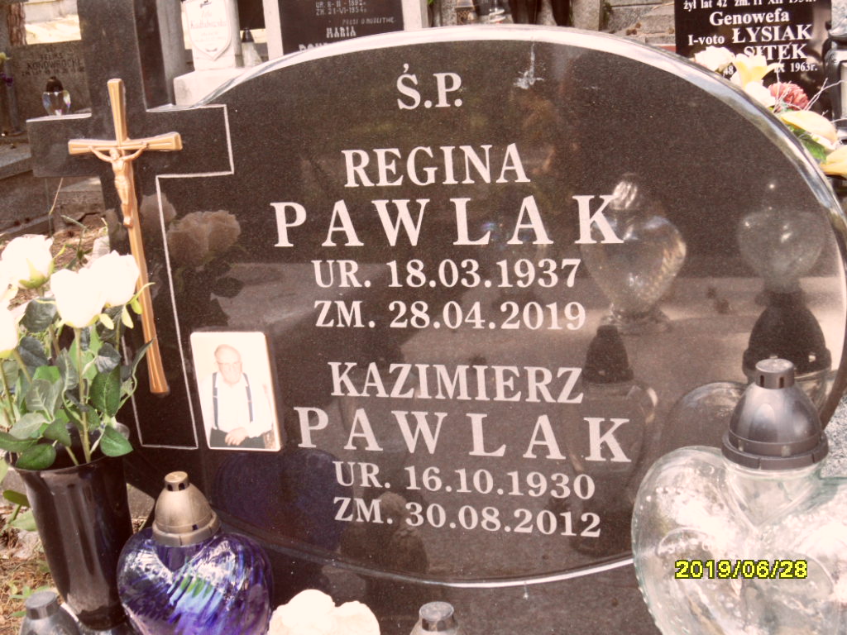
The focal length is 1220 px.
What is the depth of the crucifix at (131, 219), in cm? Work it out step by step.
Edge pixels: (77, 138), (165, 395)
Real span ~ 31.7 cm
Apparent span = sqrt((165 - 77)**2 + (395 - 138)**2) = 272 px
Distance = focal length * real span / apparent span = 1220 * 31.7 / 272 = 142.2 cm
